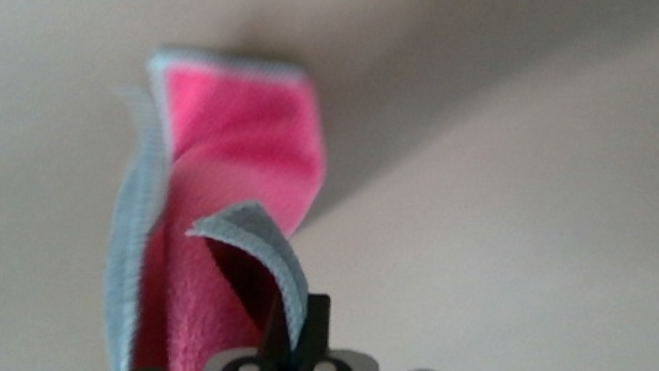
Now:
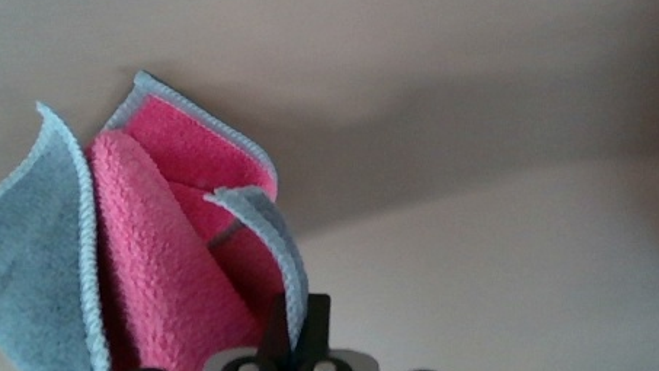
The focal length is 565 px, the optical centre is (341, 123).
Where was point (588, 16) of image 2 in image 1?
out of view
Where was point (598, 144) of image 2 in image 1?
out of view
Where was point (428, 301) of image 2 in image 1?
out of view
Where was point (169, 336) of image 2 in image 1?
moved
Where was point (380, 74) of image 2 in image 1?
out of view
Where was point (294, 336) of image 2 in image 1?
on the gripper
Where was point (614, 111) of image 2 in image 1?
out of view
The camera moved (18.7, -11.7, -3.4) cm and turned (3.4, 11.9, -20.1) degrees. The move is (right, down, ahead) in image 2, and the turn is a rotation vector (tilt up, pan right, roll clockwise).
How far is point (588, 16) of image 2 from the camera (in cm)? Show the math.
Same point in image 1: out of view, so can't triangulate
Depth ≈ 21.2 cm
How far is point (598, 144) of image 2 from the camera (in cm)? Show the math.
Same point in image 1: out of view, so can't triangulate
Depth ≈ 24.0 cm
